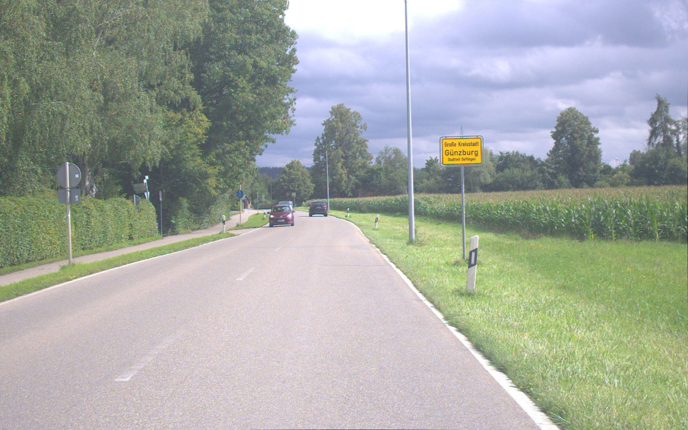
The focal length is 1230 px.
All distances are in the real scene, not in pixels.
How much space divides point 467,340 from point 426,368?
2.26 meters

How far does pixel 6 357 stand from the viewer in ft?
38.4

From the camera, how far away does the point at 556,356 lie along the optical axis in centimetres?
1143

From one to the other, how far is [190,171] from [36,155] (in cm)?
3386

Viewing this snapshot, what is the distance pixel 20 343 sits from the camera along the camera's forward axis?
1275 centimetres

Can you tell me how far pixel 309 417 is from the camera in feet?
27.7

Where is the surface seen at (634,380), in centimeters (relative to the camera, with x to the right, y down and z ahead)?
(247, 142, 1037)

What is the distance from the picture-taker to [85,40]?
144 feet

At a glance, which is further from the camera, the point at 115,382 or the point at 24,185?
the point at 24,185

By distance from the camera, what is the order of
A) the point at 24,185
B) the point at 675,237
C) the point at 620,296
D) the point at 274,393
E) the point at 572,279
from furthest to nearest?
the point at 24,185 → the point at 675,237 → the point at 572,279 → the point at 620,296 → the point at 274,393

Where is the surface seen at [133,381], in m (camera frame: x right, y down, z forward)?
(-1.69, 1.38, 10.00)

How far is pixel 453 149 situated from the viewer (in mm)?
27630

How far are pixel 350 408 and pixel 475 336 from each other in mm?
4869

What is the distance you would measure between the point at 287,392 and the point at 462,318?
5.83 meters

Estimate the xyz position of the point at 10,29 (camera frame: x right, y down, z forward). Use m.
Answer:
(-11.23, -6.11, 41.63)

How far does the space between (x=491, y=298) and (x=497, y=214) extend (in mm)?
52072

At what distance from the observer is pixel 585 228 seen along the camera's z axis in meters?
46.0

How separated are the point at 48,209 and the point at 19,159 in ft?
6.84

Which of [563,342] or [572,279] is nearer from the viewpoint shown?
[563,342]

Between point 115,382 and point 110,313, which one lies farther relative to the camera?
point 110,313

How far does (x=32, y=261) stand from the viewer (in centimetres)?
4177

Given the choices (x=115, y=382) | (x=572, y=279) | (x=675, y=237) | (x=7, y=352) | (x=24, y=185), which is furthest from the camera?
(x=24, y=185)

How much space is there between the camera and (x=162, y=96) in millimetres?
68316
